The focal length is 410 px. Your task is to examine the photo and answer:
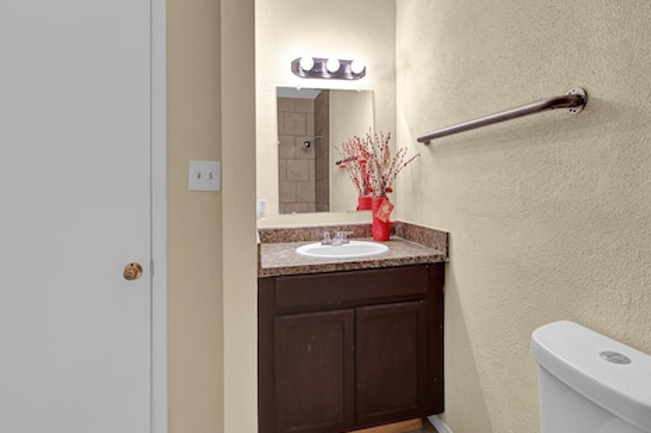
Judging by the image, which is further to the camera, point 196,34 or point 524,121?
point 196,34

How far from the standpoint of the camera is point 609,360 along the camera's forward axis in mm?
895

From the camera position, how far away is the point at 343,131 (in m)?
2.36

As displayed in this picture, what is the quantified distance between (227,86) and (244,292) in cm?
70

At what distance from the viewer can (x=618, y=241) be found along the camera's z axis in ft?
3.29

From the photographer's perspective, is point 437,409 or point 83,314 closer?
point 83,314

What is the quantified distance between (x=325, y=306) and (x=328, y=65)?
1321 millimetres

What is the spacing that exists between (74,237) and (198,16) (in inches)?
36.8

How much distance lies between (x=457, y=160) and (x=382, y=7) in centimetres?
119

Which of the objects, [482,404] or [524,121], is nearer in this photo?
[524,121]

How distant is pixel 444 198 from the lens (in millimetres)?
1882

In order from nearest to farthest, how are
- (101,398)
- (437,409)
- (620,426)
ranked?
(620,426) → (101,398) → (437,409)

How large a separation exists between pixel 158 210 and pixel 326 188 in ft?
3.39

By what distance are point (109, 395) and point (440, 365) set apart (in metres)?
1.38

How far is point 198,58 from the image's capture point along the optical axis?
1572mm

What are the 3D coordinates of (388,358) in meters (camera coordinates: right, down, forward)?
(0.29, 0.63, 1.87)

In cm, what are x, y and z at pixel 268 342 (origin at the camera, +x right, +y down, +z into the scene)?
(-24, 52, 174)

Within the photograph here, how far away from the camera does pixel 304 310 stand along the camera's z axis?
1.76 metres

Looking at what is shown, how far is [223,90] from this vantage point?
1379 mm

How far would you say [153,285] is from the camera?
157 centimetres

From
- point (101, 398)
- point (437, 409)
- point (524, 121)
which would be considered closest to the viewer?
point (524, 121)

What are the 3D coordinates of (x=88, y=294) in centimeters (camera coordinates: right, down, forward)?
(-85, 28, 153)

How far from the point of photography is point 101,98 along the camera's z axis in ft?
4.88
